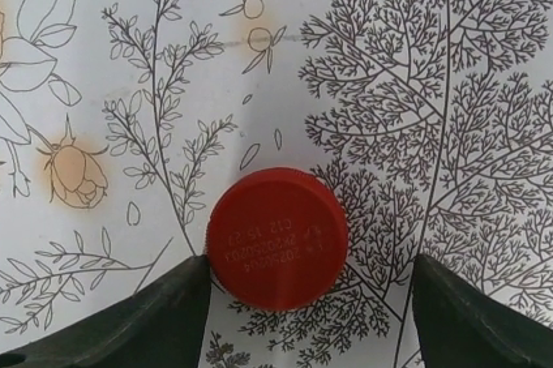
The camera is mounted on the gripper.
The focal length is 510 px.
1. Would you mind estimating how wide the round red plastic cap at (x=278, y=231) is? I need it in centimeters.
3.8 centimeters or so.
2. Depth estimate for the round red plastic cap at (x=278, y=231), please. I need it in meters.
0.140 meters.
